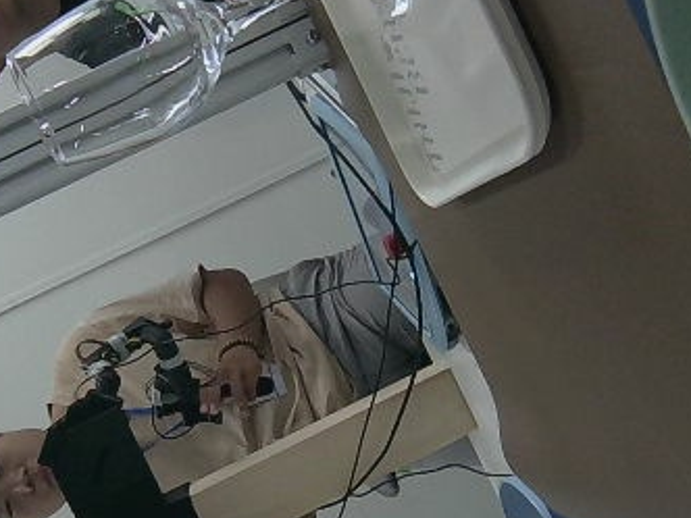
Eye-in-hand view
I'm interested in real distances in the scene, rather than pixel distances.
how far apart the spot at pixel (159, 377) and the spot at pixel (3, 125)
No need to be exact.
They're about 82 centimetres apart.
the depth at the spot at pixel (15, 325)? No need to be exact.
The depth is 249 centimetres.
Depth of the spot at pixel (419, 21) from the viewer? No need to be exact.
Close to 51 centimetres.
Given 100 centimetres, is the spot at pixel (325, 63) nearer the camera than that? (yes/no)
yes
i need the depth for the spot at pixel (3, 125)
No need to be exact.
About 66 centimetres from the camera.
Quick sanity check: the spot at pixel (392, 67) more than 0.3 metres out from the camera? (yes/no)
yes
